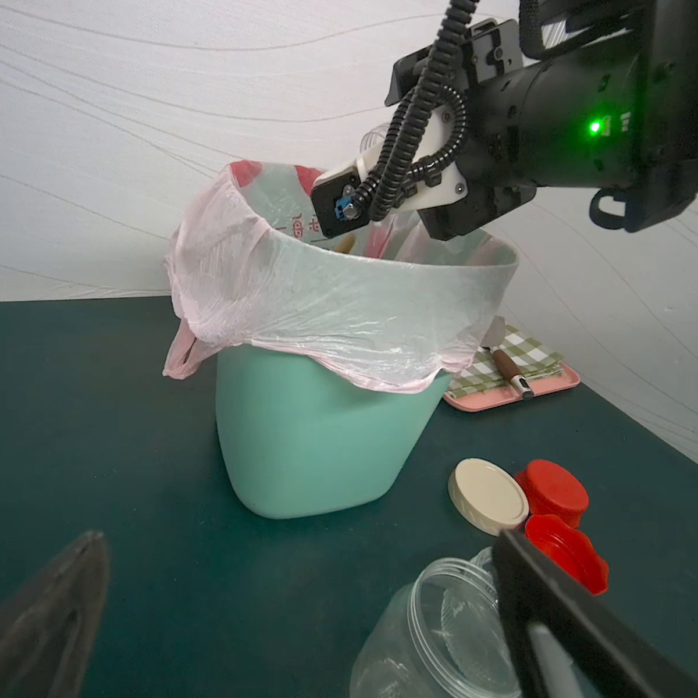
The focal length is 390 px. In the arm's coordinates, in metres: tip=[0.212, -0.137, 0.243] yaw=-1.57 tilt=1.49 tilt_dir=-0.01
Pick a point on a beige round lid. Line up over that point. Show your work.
Beige round lid: at (488, 498)
Where the gripper would land: below the picture
Error right in the picture ≈ 0.249 m
Error up in the picture ≈ 0.217 m
Picture right, in the arm's axes = (cos(yaw), sin(yaw)) = (cos(-1.57), sin(-1.57)) = (0.001, -1.000)
Picture up, in the arm's axes = (-sin(yaw), cos(yaw)) = (1.000, 0.001)
Move = error right × picture right + error up × picture up = 0.249 × (0.001, -1.000) + 0.217 × (1.000, 0.001) = (0.217, -0.249) m
New position = tip + move = (0.212, -0.137) + (0.217, -0.249) = (0.429, -0.386) m
Length of the move = √(0.217² + (-0.249)²) = 0.330 m
Lined up to begin with (within 0.02 m)? 0.330 ≥ 0.02, so no
